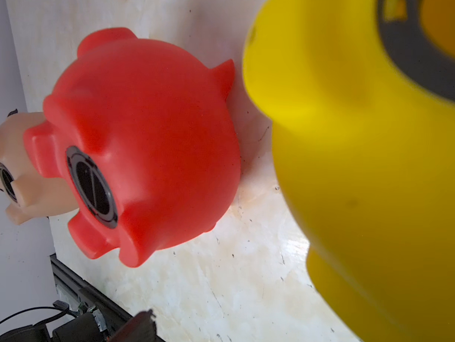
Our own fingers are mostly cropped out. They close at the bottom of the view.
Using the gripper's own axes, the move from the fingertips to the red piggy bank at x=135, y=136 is 5.4 cm left, 5.6 cm up and 4.2 cm forward.
